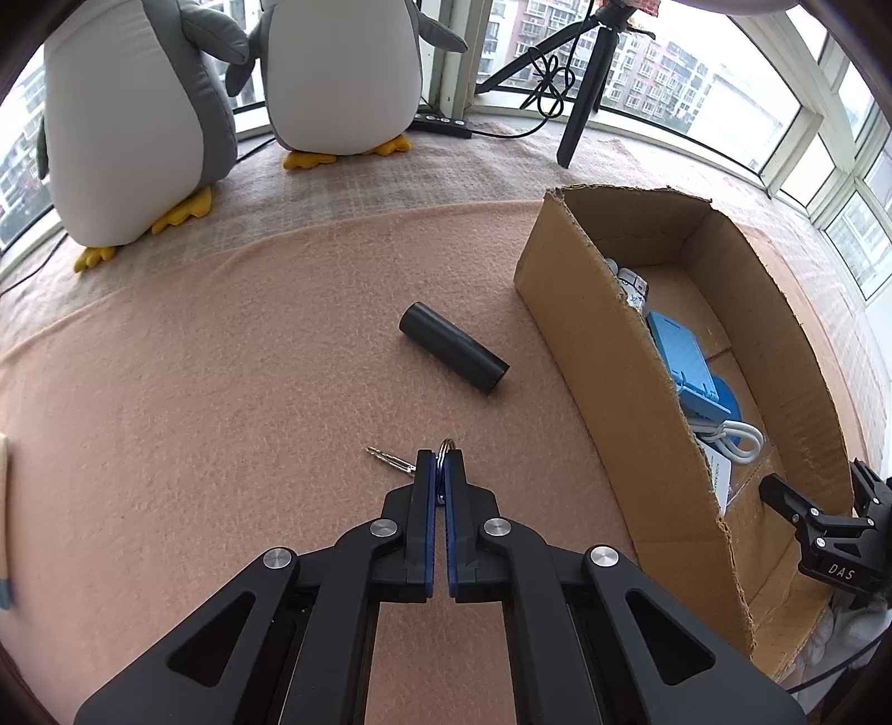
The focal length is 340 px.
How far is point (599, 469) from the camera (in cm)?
14.2
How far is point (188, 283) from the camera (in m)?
0.160
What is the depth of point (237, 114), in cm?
22.7
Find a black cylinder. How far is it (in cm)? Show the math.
Location: (432, 330)
Edge pixels: (405, 311), (498, 380)
Apparent size = √((498 - 405)² + (380 - 311)²) = 116 px
Physical size ≈ 5.0 cm
Depth = focal length × physical size / apparent size = 340 × 5.0 / 116 = 14.7 cm
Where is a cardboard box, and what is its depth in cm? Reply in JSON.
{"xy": [679, 257], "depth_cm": 21.0}
